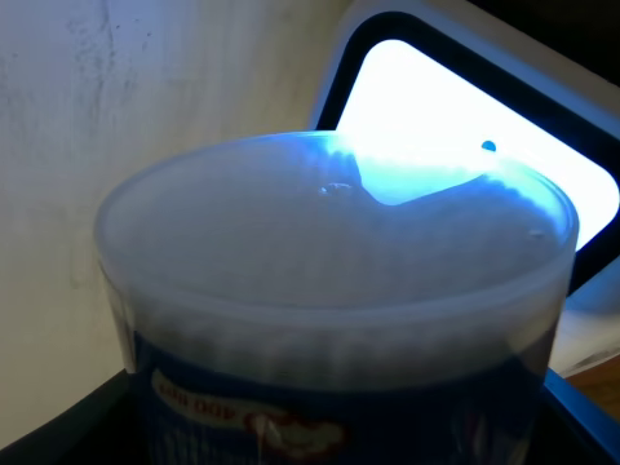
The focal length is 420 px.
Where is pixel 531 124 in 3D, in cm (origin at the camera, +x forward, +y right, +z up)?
(10.5, 5.7, 2.8)

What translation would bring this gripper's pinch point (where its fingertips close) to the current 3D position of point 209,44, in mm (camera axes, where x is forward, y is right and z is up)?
(48, -39, 98)

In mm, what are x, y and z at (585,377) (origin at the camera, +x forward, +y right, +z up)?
(166, 114, -60)

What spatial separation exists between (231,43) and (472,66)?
82mm

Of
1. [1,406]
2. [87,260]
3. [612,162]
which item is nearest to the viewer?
[612,162]

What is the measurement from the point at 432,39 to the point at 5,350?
292 mm

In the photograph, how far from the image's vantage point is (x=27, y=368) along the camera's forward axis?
0.955 ft

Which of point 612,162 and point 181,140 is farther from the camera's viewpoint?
point 181,140

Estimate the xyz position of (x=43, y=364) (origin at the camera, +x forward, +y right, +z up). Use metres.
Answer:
(0.293, -0.180, -0.090)

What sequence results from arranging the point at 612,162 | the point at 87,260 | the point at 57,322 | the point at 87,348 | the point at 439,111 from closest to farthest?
the point at 612,162, the point at 439,111, the point at 87,260, the point at 57,322, the point at 87,348

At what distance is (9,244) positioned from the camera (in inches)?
7.33

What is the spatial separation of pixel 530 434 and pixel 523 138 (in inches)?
2.91

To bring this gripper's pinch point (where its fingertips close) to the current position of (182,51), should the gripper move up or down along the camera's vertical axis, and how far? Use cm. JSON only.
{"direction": "up", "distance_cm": 9.5}

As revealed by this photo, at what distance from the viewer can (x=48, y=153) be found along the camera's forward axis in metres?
0.153

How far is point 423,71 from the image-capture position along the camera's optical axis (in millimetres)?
117

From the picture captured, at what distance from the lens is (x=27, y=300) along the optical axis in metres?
0.227

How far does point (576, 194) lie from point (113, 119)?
0.150 metres

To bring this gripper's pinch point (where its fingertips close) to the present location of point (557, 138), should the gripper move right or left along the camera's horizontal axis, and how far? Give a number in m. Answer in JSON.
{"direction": "right", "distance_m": 0.057}

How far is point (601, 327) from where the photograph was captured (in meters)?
0.106

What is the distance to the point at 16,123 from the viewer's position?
13.9cm

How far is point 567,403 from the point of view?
65 millimetres

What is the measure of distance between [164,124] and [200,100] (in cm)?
1.7

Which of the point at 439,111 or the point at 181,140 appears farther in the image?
the point at 181,140

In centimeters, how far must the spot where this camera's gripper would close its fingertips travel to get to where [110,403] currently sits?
4.5

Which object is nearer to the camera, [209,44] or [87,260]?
[209,44]

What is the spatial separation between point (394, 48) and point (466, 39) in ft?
0.069

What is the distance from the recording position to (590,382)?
6.48 inches
